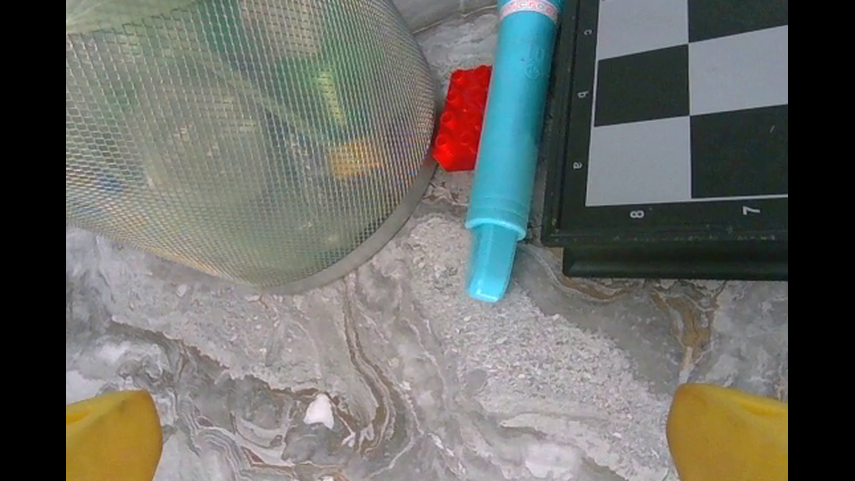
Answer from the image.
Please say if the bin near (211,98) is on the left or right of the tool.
left
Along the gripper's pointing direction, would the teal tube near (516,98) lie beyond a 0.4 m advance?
no
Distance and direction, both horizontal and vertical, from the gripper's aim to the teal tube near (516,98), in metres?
right by 0.058 m, then up by 0.011 m
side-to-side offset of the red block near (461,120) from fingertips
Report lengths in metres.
right by 0.031 m
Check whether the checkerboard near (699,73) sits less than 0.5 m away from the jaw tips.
yes
